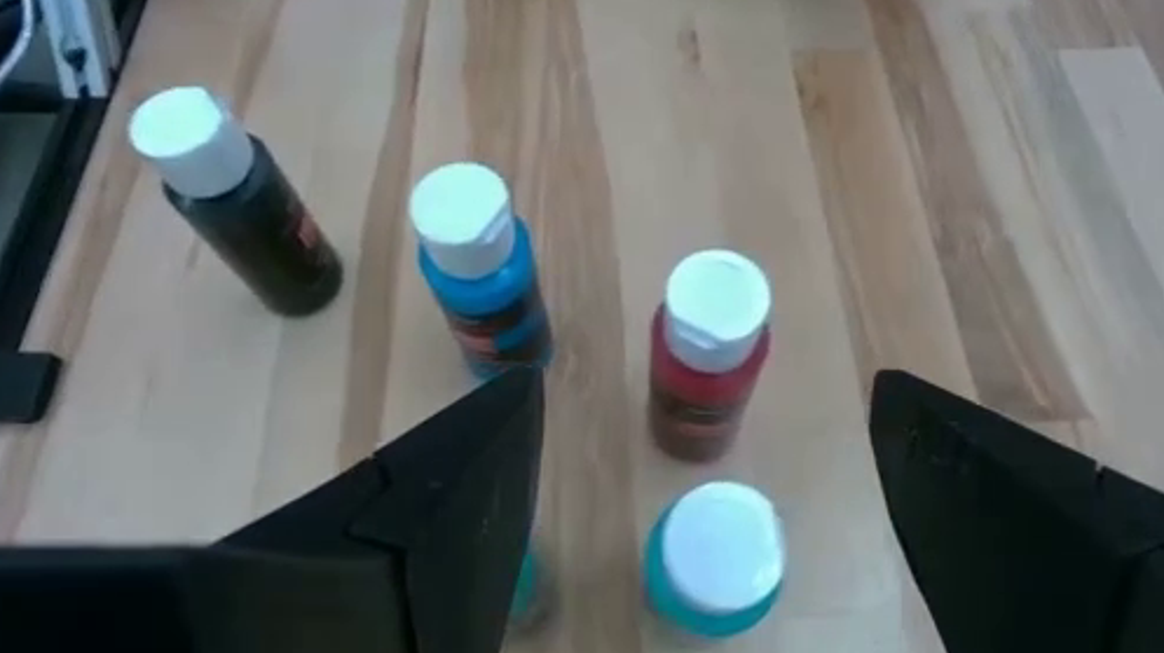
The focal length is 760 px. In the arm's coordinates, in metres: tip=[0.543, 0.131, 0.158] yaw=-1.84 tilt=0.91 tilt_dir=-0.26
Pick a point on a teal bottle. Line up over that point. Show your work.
Teal bottle: pixel (715, 551)
Where the gripper would land: (692, 514)
Error right in the picture ≈ 0.005 m
Error up in the picture ≈ -0.007 m
Picture right, in the arm's axes = (cos(yaw), sin(yaw)) = (cos(-1.84), sin(-1.84)) = (-0.266, -0.964)
Picture up, in the arm's axes = (-sin(yaw), cos(yaw)) = (0.964, -0.266)
Move = error right · picture right + error up · picture up = 0.005 · (-0.266, -0.964) + (-0.007) · (0.964, -0.266) = (-0.008, -0.003) m
New position = tip + move = (0.543, 0.131) + (-0.008, -0.003) = (0.535, 0.128) m
Distance to move = √((-0.008)² + (-0.003)²) = 0.009 m
Lined up before the move (within 0.02 m)? 0.009 < 0.02, so yes
